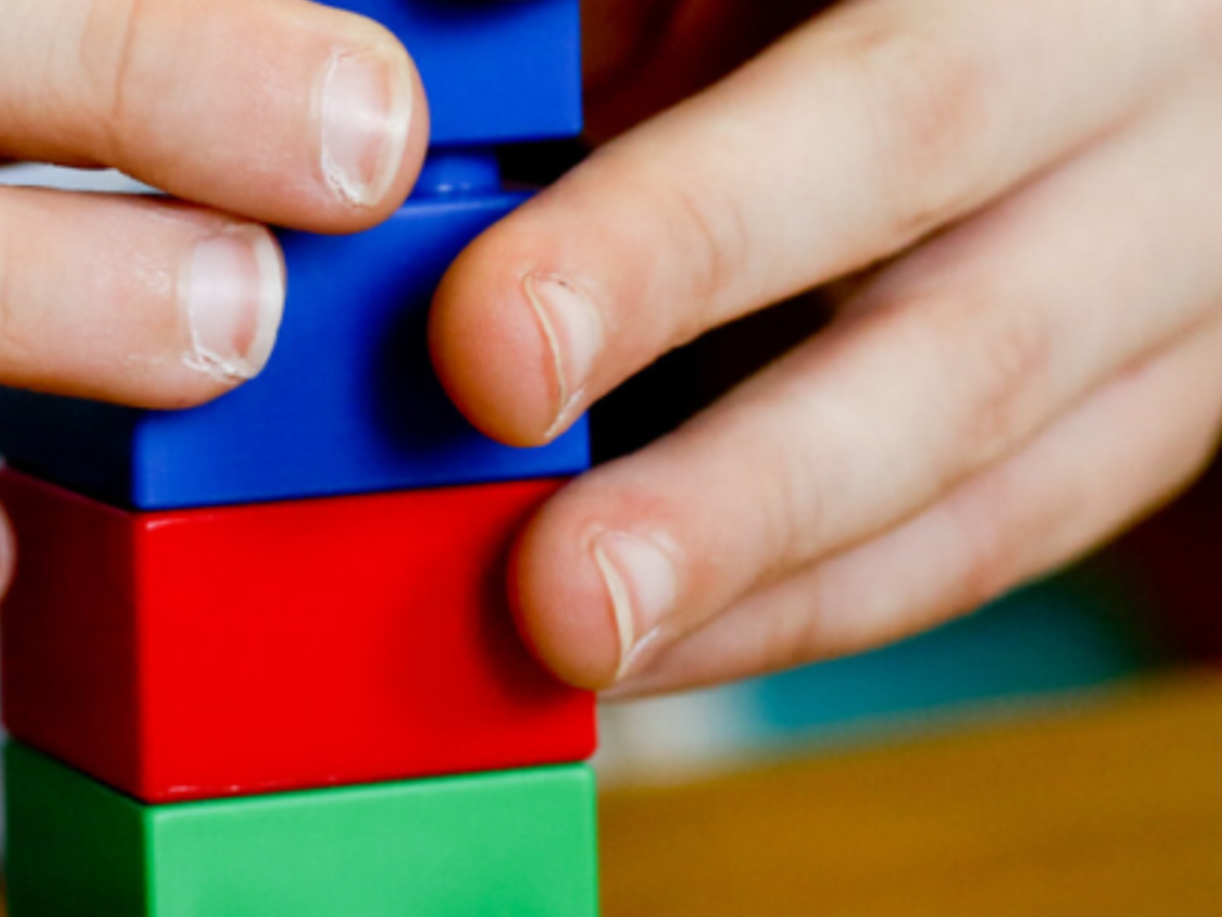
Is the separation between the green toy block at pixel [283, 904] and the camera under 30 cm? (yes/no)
Yes
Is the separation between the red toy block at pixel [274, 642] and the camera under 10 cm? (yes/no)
No
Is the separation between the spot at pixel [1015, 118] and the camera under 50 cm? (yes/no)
Yes
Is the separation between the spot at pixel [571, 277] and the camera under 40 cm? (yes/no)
Yes
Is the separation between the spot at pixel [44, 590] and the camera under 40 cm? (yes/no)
Yes
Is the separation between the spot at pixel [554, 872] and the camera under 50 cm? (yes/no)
Yes
